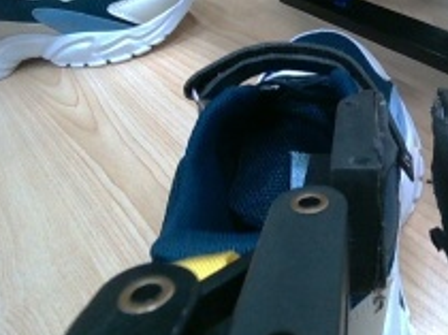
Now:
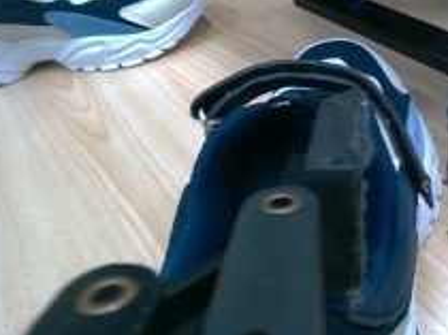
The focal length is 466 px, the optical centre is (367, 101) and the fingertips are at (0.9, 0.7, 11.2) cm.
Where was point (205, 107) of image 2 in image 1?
[198, 88]
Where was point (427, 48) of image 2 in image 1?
[409, 40]
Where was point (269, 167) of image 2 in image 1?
[260, 148]
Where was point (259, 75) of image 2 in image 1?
[249, 56]
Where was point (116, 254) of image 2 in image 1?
[109, 240]
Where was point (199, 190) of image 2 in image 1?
[192, 169]
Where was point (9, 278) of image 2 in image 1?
[4, 264]
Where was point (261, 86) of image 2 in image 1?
[251, 67]
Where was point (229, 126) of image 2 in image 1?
[221, 106]
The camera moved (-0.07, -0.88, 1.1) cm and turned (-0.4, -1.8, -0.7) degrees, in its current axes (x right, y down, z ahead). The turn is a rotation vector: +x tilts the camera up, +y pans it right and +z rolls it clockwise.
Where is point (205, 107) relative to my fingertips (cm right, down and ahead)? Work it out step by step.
Same point in image 1: (198, 88)
Lens distortion: small
Corrected for the turn = (198, 88) rotated by (0.4, 1.8, 0.7) degrees = (215, 83)
Parallax in y = 83 - 107 = -24 px
Pixels from centre = 83 - 101 = -18 px
Depth = (focal length · move down - pixels from centre · move ahead) / parallax = (466 · (-0.88) - (-18) · 1.1) / (-24) = (-410.08 - (-19.8)) / (-24) = -390.28 / (-24) = 16.3 cm
Right of the camera = (x - centre x) · depth / focal length = (205 - 367) · 16.3 / 466 = -5.7 cm
Down from the camera = (y - centre y) · depth / focal length = (107 - 101) · 16.3 / 466 = 0.2 cm
From the fingertips = (right, down, depth) - fingertips = (-5.7, 0.2, 16.3) - (0.9, 0.7, 11.2) = (-6.6, -0.5, 5.1) cm
If I closed now, would that point be between the fingertips? no
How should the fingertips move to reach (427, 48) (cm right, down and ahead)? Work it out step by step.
Same point in image 1: (409, 40)
Lens distortion: small
Corrected for the turn = (409, 40) rotated by (0.4, 1.8, 0.7) degrees = (425, 37)
Parallax in y = 37 - 48 = -11 px
Pixels from centre = 37 - 101 = -64 px
Depth = (focal length · move down - pixels from centre · move ahead) / parallax = (466 · (-0.88) - (-64) · 1.1) / (-11) = (-410.08 - (-70.4)) / (-11) = -339.68 / (-11) = 30.9 cm
Right of the camera = (x - centre x) · depth / focal length = (427 - 367) · 30.9 / 466 = 4.0 cm
Down from the camera = (y - centre y) · depth / focal length = (48 - 101) · 30.9 / 466 = -3.5 cm
From the fingertips = (right, down, depth) - fingertips = (4.0, -3.5, 30.9) - (0.9, 0.7, 11.2) = (3.1, -4.2, 19.7) cm
If I closed now, would that point be between the fingertips? no
